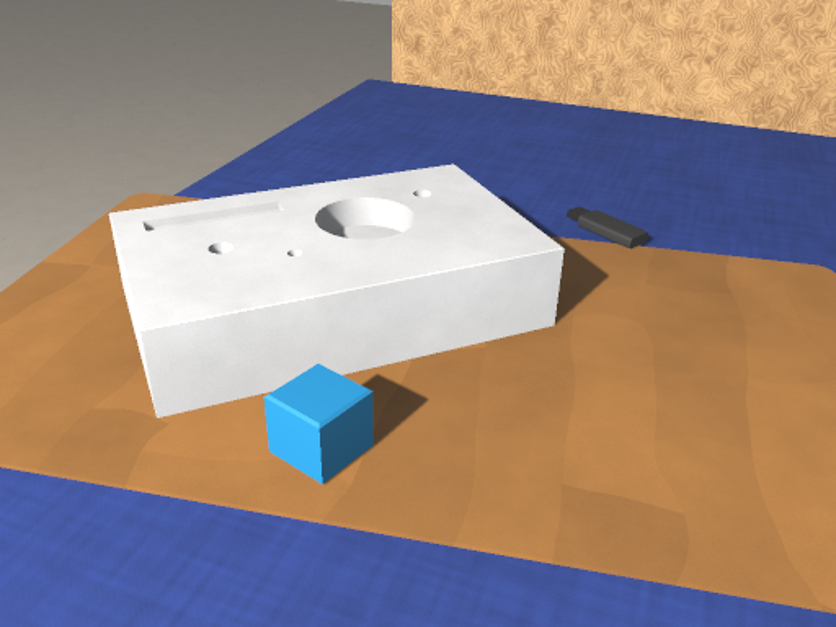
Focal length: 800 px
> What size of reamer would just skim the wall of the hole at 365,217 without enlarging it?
5.1 cm
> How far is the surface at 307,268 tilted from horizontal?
0 deg
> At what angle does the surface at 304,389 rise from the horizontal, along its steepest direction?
0 deg
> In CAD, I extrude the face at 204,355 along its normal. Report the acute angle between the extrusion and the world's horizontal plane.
0 deg
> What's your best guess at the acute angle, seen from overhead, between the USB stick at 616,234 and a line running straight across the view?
52 deg
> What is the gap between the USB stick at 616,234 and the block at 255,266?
7.7 cm
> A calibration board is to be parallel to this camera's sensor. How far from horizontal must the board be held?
59 deg
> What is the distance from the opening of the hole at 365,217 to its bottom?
1.6 cm
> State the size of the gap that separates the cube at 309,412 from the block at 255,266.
2.6 cm
